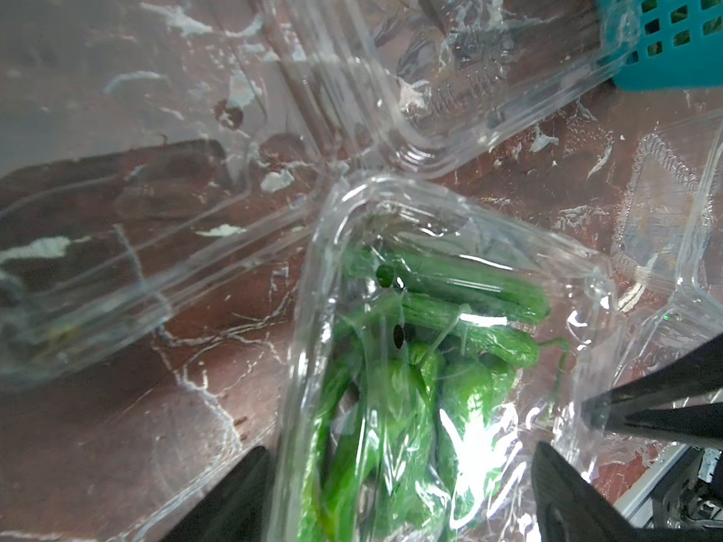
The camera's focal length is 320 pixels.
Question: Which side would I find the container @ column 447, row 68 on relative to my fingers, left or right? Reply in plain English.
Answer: right

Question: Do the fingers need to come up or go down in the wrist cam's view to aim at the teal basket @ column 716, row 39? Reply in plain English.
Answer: Looks like up.

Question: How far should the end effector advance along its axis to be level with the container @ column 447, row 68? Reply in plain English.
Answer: It's 4.8in.

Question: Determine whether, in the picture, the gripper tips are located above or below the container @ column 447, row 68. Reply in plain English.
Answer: In the picture, the gripper tips are below the container @ column 447, row 68.

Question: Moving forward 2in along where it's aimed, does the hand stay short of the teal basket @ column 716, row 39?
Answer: Yep.

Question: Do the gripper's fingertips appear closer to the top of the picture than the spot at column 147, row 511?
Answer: Yep.

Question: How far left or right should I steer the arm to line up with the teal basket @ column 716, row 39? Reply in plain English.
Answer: Something like 6.2in right.

